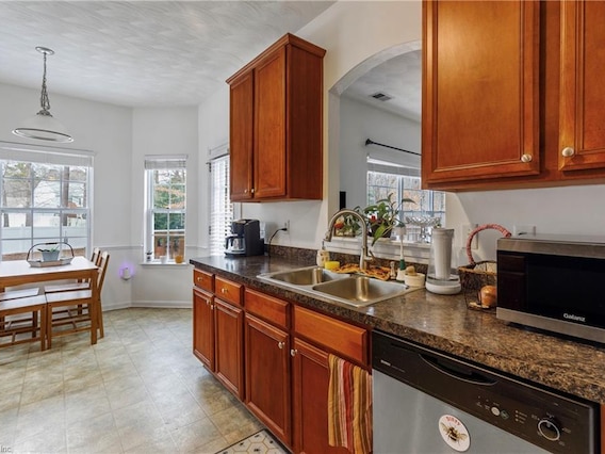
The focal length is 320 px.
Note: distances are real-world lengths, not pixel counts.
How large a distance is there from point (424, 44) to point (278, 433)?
207cm

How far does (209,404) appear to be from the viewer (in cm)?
223

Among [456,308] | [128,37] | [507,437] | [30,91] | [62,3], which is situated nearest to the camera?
[507,437]

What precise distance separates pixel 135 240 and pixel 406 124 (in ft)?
13.6

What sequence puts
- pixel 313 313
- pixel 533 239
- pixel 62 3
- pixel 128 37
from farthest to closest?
1. pixel 128 37
2. pixel 62 3
3. pixel 313 313
4. pixel 533 239

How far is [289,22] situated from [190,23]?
80 cm

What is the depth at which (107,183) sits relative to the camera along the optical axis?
14.4ft

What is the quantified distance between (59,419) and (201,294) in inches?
44.5

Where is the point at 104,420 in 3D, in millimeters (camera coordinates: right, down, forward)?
(-1267, 1244, 2082)

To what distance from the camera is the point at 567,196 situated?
124 centimetres

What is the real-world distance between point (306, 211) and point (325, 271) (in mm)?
679

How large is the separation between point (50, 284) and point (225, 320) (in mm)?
3129

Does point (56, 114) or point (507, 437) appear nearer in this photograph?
point (507, 437)

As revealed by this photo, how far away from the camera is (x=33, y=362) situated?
9.50 feet

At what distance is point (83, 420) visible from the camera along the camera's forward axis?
2086 mm

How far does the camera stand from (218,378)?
7.60 feet

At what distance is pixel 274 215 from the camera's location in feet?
9.80

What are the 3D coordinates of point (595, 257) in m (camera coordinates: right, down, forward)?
(0.82, 0.08, 0.85)

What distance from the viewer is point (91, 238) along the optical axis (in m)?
4.32

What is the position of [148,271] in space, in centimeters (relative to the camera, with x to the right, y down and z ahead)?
(-217, 63, 456)

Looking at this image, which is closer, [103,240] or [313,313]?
[313,313]

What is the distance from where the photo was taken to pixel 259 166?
2.52 meters
